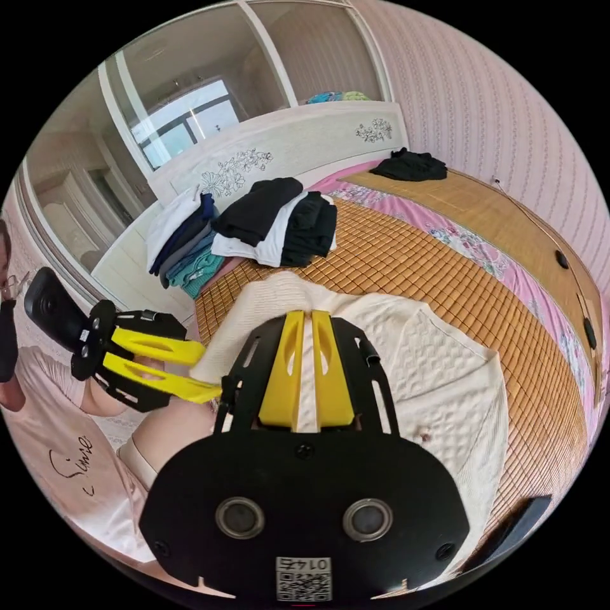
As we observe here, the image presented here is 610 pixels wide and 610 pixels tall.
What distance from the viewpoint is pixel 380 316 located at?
1.283ft

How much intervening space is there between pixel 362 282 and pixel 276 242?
0.870 ft

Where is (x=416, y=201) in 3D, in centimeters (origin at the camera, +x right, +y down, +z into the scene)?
(51.1, -51.0, 63.6)

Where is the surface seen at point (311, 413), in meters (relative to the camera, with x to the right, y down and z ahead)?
(0.010, 0.199, 0.314)

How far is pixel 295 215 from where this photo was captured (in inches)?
18.21

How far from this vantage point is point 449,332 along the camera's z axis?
0.323 m

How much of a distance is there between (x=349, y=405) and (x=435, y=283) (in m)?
0.487

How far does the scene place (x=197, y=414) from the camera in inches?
14.88

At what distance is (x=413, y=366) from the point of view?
31.6 centimetres

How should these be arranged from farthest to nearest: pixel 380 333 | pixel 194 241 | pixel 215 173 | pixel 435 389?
1. pixel 215 173
2. pixel 194 241
3. pixel 380 333
4. pixel 435 389

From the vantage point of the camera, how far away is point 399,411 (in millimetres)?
278

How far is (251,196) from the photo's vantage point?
1.612 ft

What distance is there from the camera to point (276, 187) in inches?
19.76

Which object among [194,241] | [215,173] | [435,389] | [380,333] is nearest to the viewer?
[435,389]

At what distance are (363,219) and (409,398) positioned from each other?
2.064 feet

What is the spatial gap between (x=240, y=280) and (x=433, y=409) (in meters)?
0.667

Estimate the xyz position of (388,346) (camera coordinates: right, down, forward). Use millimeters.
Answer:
(176, 75, 353)

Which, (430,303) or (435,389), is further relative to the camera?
(430,303)

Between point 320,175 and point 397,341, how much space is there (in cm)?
111.1

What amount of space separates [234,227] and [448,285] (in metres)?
0.622

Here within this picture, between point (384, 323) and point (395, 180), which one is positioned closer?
point (384, 323)

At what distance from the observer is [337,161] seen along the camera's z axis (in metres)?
0.913

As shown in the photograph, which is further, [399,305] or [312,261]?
[312,261]
